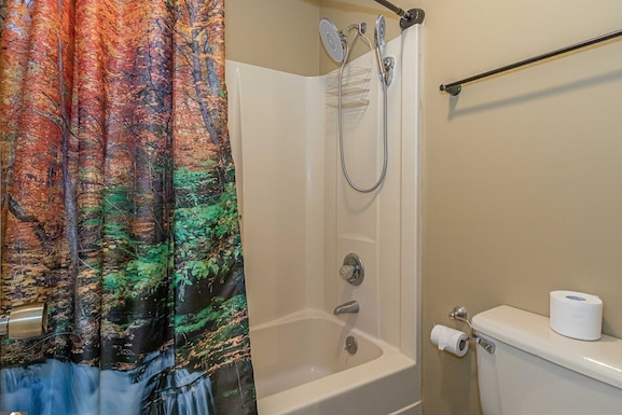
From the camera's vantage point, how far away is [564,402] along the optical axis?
835 millimetres

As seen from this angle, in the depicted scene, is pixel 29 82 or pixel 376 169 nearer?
pixel 29 82

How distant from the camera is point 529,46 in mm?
1033

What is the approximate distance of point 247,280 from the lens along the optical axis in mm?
1785

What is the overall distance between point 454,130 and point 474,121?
3.4 inches

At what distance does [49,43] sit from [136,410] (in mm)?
1016

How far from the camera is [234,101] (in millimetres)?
1703

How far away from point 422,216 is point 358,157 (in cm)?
49

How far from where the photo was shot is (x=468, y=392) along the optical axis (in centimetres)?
123

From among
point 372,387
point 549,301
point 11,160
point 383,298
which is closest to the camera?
point 11,160

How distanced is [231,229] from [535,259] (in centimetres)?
96

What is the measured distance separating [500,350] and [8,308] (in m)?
1.34

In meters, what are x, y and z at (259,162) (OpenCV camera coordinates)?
(-0.29, -0.26, 1.80)

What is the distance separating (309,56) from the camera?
1.99 metres

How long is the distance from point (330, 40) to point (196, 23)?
2.54ft

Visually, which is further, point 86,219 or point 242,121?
point 242,121

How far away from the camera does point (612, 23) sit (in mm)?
871

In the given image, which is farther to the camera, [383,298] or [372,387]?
[383,298]

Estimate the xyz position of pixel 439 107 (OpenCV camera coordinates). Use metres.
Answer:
(0.52, -0.41, 1.31)

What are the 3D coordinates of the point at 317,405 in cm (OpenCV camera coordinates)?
(2, 67, 111)

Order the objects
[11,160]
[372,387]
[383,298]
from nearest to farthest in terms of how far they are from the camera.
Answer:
1. [11,160]
2. [372,387]
3. [383,298]

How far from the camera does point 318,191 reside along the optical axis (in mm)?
2000

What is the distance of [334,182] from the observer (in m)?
1.91
